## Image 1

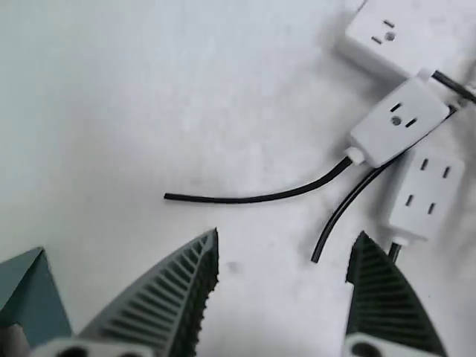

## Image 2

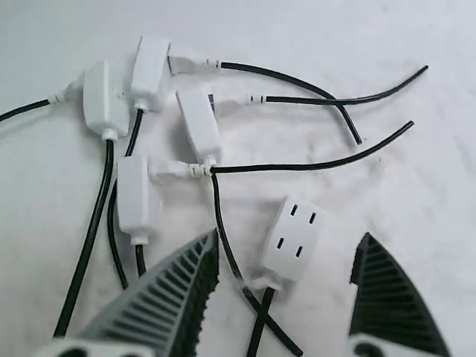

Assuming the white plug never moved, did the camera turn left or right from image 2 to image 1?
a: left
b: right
a
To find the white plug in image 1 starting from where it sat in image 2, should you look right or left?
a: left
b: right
b
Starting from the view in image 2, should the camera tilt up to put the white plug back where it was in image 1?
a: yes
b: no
b
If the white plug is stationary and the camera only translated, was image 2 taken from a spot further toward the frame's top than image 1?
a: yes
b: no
a
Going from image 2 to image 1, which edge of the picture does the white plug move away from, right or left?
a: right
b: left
b
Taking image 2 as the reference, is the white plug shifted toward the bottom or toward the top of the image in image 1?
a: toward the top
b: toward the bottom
a
